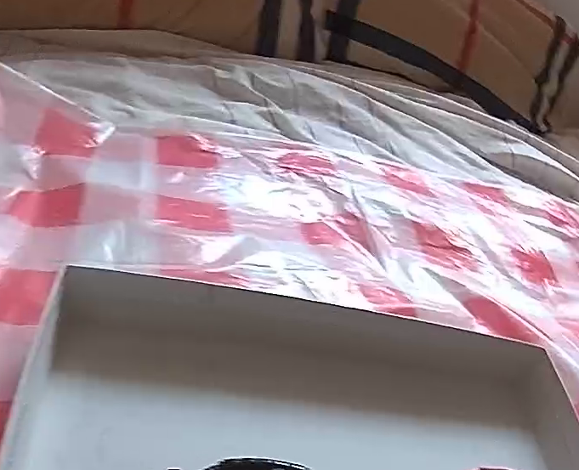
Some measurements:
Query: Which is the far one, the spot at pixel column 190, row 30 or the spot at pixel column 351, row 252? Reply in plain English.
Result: Of the spot at pixel column 190, row 30 and the spot at pixel column 351, row 252, the more distant from the viewpoint is the spot at pixel column 190, row 30.
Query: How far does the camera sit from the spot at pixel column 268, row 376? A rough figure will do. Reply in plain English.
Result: The spot at pixel column 268, row 376 appears at a camera distance of 26 centimeters.
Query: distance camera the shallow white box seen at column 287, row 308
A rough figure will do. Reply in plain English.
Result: The estimated depth of the shallow white box seen at column 287, row 308 from the camera is 27 centimeters.
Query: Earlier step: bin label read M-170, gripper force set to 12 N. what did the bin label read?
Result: M-170
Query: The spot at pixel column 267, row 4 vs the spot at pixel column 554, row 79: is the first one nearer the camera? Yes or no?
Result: Yes.
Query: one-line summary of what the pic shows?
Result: A shallow white open box on a glossy checked plastic sheet, with tan plaid fabric in the background.
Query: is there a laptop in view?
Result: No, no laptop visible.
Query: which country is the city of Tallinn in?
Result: Tallinn is in Estonia.
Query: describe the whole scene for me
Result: A shallow white box or tray sits on a shiny plastic sheet with a red and white check pattern. Behind it is crinkled pale plastic and tan plaid fabric with black and red stripes. A dark, rounded object just shows at the bottom edge.
